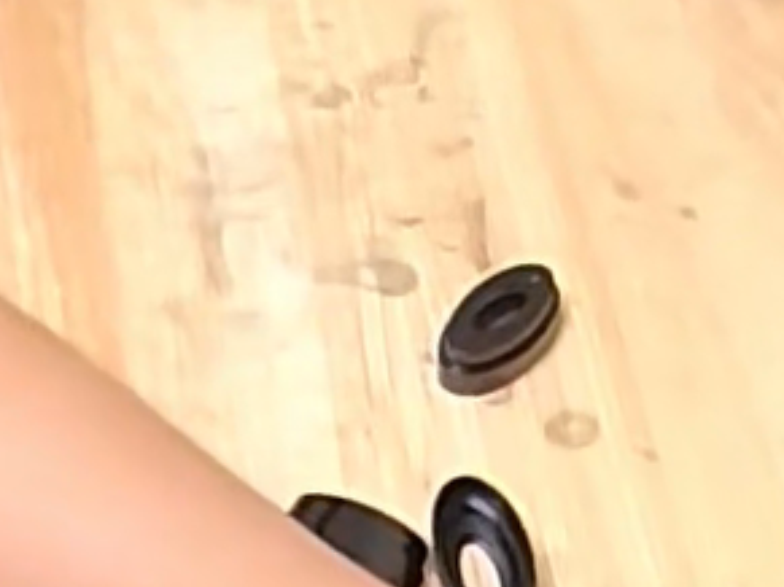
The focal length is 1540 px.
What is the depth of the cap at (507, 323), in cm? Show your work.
Edge pixels: (442, 386), (554, 275)
Actual size ≈ 3.7 cm
Size in the image = sqrt((554 - 442)^2 + (386 - 275)^2) = 158 px
Distance from the camera = focal length * actual size / size in the image = 1540 * 3.7 / 158 = 36.1 cm
